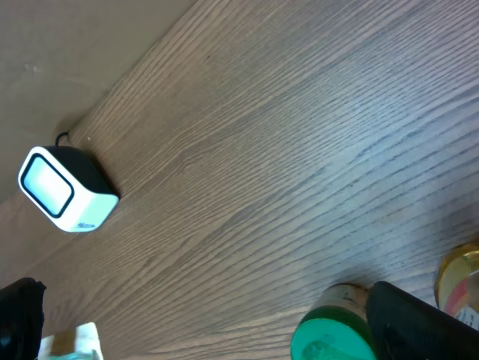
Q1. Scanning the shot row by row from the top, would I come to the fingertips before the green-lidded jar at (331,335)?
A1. Yes.

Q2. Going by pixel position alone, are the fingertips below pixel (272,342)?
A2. No.

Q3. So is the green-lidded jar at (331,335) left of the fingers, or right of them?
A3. Right.

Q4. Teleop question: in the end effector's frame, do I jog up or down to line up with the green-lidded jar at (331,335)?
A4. Down.

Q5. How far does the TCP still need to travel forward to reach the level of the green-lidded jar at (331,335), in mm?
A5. 101 millimeters.

